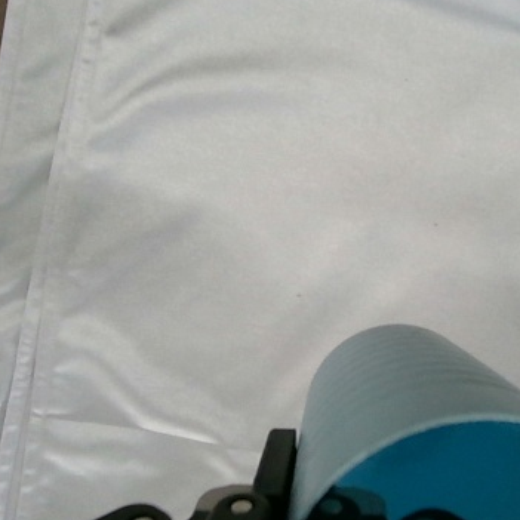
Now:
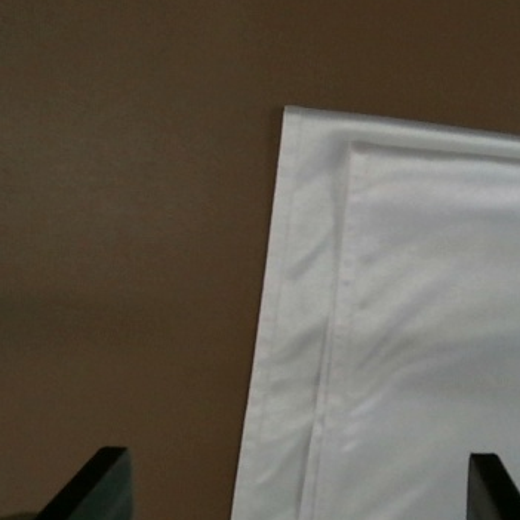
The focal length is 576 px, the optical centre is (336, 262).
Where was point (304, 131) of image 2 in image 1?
out of view
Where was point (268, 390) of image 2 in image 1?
[9, 106]
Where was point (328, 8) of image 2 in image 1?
out of view
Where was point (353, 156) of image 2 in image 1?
out of view
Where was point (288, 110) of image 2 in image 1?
out of view
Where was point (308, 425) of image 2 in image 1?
[50, 150]
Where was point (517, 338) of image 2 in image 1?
[271, 92]
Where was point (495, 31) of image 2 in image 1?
out of view
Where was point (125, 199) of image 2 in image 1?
out of view
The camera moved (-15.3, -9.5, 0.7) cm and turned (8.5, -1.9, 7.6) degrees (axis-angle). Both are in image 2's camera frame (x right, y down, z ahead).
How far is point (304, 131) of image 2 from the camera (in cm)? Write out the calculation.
Same point in image 1: out of view, so can't triangulate
Estimated depth ≈ 33.9 cm
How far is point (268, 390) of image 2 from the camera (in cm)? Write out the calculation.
Same point in image 1: (9, 106)
Lens distortion: small
Without the rotation = (9, 106) rotated by (-8.5, 1.9, -7.6) degrees = (29, 238)
Parallax in x = 29 - 268 = -239 px
Pixels from centre = 29 - 336 = -307 px
Depth = (focal length · move right - pixels from centre · move ahead) / parallax = (576 · (-15.3) - (-307) · 0.7) / (-239) = (-8812.8 - (-214.9)) / (-239) = -8597.9 / (-239) = 36.0 cm
